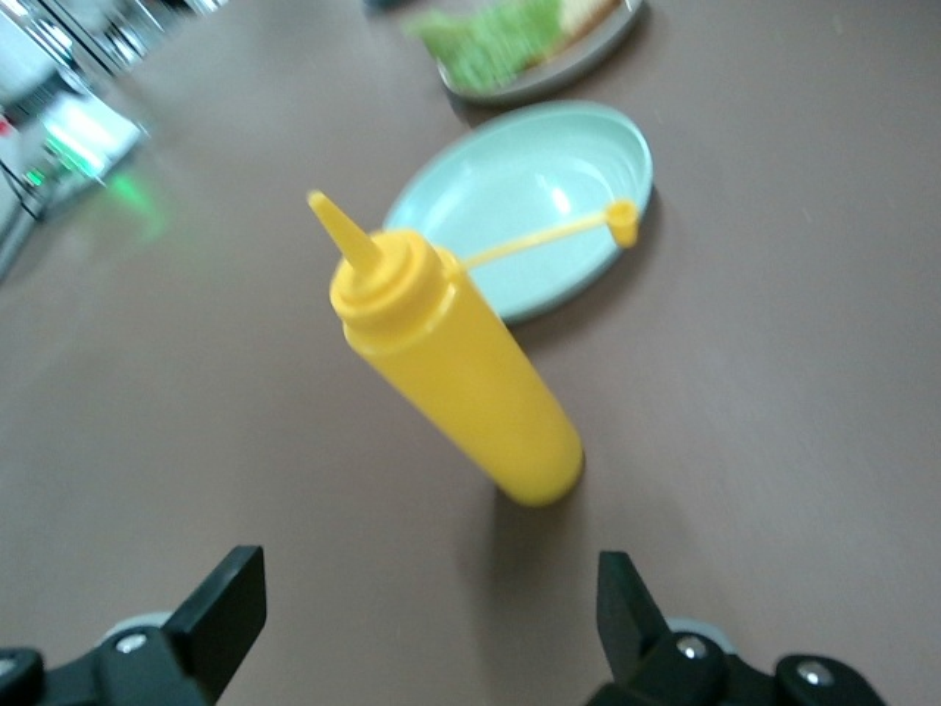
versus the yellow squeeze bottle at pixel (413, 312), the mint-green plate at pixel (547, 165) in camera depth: farther
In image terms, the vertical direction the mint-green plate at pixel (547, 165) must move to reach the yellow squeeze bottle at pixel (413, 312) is down.
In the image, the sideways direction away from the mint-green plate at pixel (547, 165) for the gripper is left.
